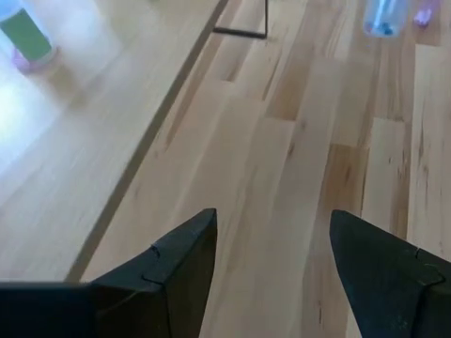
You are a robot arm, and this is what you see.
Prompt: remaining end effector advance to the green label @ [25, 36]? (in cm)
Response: Looks like 11.8 centimeters.

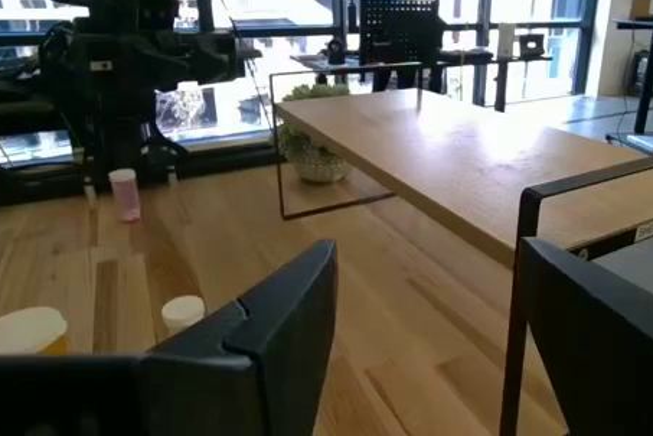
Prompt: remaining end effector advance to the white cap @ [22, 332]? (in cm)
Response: Looks like 13.4 centimeters.

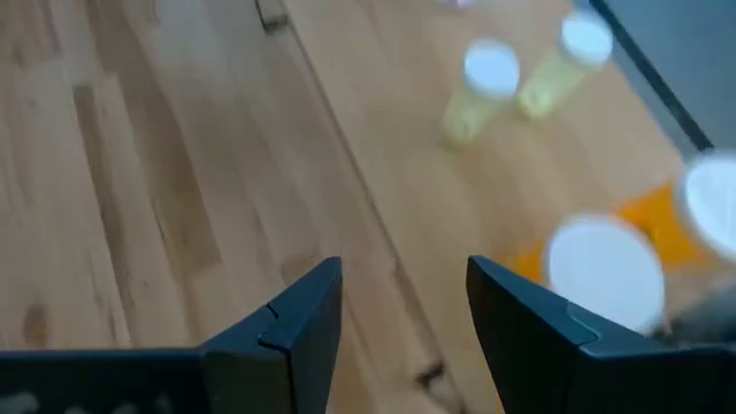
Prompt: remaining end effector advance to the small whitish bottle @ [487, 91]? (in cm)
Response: Looks like 7.9 centimeters.

